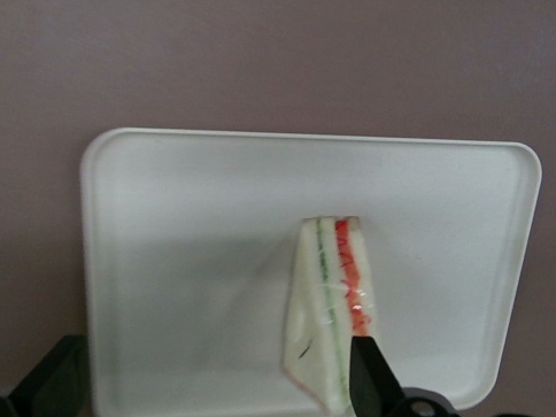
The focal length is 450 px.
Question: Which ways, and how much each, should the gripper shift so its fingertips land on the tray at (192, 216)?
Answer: left: 3.7 cm, up: 0.7 cm, forward: 19.1 cm

